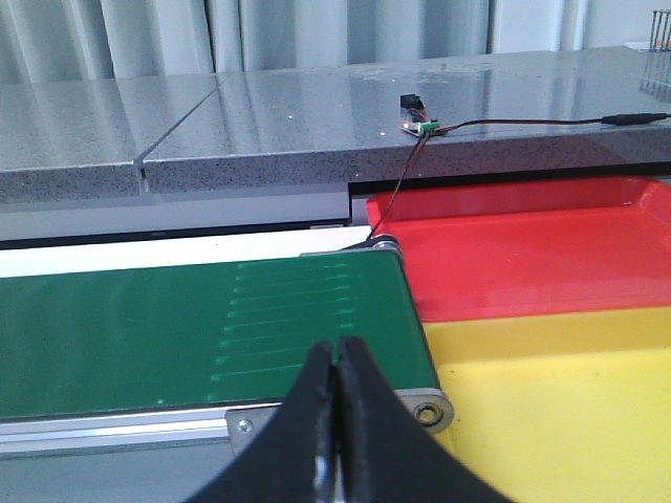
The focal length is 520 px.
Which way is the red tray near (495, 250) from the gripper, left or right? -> right
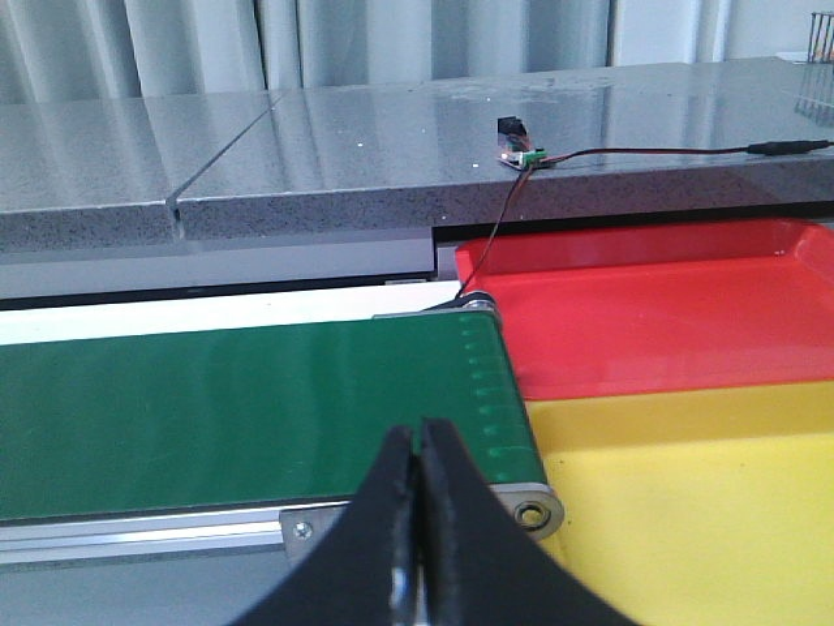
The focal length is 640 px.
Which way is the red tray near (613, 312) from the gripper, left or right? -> right
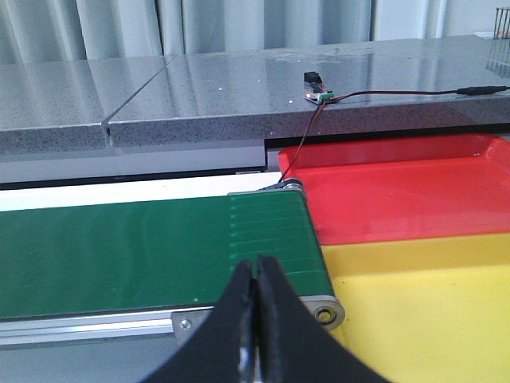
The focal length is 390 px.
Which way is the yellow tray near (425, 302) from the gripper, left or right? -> right
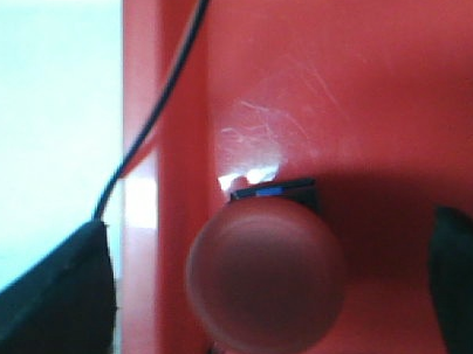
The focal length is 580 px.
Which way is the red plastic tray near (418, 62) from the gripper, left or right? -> right
